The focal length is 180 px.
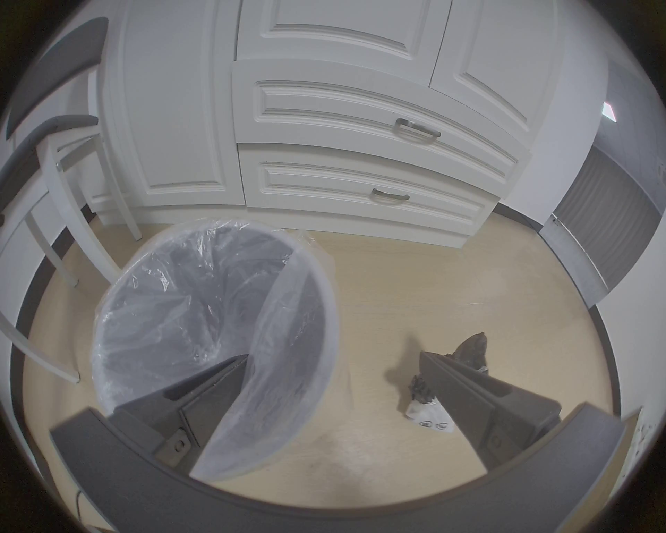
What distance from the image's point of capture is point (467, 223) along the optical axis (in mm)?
533

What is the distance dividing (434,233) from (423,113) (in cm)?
39.3

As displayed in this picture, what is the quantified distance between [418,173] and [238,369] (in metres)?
0.52

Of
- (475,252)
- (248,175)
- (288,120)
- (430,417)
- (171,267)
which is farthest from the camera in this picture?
(475,252)

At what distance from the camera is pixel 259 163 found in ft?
1.26

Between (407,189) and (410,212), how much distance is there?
0.251 feet

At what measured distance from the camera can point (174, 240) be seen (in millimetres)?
162

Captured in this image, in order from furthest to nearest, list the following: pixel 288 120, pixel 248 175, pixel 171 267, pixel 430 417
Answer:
pixel 248 175 → pixel 288 120 → pixel 430 417 → pixel 171 267

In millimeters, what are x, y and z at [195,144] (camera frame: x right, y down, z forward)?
(-335, -299, 316)

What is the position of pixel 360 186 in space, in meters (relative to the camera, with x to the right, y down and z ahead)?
(0.072, -0.210, 0.443)

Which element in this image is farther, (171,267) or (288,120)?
(288,120)

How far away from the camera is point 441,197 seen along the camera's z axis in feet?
1.53

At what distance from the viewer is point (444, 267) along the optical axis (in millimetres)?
561

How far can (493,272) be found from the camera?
1.973ft

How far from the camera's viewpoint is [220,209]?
0.48m

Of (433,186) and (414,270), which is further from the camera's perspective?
(414,270)

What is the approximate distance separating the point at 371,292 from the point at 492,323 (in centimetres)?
41.7

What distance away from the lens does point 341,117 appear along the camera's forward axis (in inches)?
11.99

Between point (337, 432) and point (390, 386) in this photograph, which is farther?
point (390, 386)

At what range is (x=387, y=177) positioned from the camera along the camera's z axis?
42.4 cm

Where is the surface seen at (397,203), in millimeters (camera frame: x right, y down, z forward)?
(184, -183, 486)

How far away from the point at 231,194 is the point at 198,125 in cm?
20.2

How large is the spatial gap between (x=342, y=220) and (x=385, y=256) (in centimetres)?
17.5
